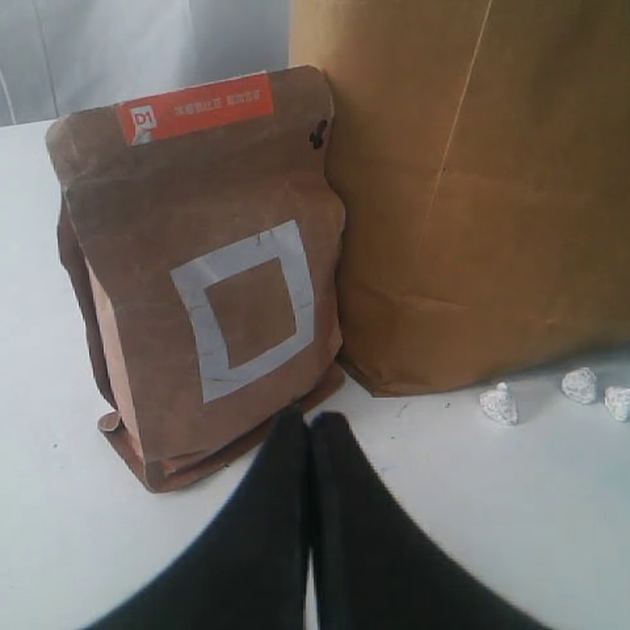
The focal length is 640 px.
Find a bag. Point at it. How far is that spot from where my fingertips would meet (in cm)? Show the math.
Where the fingertips would meet: at (310, 457), depth ~ 12.0 cm
Bag: at (202, 219), depth ~ 24.8 cm
Ahead = object depth - fingertip depth = 24.8 - 12.0 = 12.8 cm
Right of the fingertips ~ -3.9 cm
Down from the fingertips ~ -5.7 cm
Distance = sqrt(ahead**2 + right**2 + down**2) = sqrt(12.8**2 + (-3.9)**2 + (-5.7)**2) = 14.5 cm
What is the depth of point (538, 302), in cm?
31.3
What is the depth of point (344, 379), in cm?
35.0
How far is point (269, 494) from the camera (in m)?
0.086
